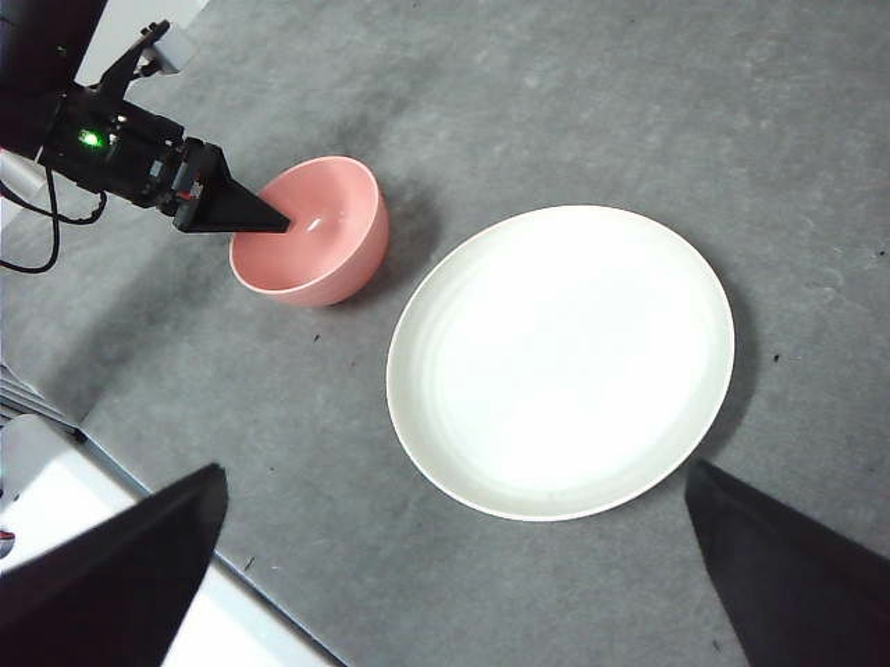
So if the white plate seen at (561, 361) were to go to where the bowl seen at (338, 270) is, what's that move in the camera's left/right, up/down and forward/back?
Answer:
left: 141 millimeters, up: 59 millimeters and forward: 37 millimeters
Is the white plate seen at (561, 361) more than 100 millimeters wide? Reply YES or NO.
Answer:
YES
